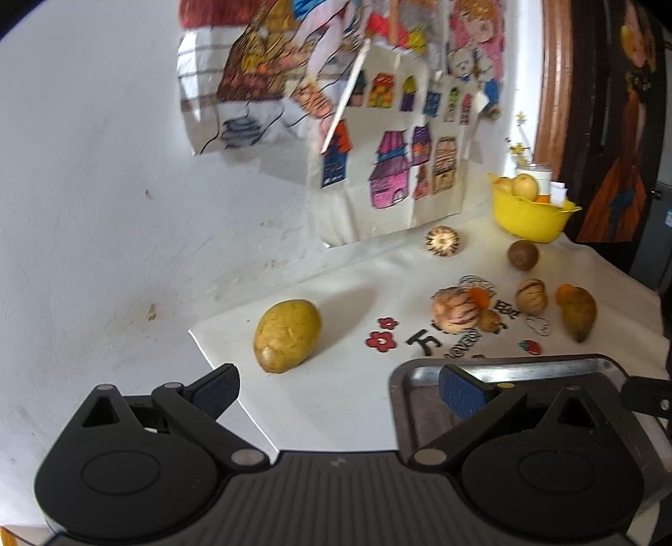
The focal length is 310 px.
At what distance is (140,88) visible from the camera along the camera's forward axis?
176 mm

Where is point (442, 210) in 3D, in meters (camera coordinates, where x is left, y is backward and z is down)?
(-0.187, -0.533, -0.149)

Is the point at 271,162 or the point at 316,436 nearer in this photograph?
the point at 316,436

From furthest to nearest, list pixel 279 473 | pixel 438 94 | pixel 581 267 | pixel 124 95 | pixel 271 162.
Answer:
pixel 581 267 > pixel 438 94 > pixel 271 162 > pixel 124 95 > pixel 279 473

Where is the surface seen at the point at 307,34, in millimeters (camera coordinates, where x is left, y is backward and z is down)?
(33, -237, -263)

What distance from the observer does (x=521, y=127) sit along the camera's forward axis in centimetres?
57.3

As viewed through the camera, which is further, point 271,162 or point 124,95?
point 271,162

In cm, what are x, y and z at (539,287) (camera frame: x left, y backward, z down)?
(-25.6, -34.0, -0.5)

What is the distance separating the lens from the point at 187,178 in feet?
0.82

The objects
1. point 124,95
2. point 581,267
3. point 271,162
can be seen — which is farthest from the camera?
point 581,267

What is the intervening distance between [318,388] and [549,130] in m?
0.74

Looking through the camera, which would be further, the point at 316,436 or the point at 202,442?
the point at 316,436

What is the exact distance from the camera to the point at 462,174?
1.765ft

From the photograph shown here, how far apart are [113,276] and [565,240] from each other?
2.722 ft

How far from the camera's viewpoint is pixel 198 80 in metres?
0.20

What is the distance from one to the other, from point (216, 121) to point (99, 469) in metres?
0.28

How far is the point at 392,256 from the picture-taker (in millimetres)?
466

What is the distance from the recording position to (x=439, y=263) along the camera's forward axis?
458mm

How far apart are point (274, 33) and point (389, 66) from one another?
0.15 meters

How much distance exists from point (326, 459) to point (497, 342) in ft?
1.05

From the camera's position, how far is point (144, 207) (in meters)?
0.23

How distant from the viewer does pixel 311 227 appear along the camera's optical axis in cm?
37.3

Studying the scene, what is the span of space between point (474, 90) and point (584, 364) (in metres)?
0.48
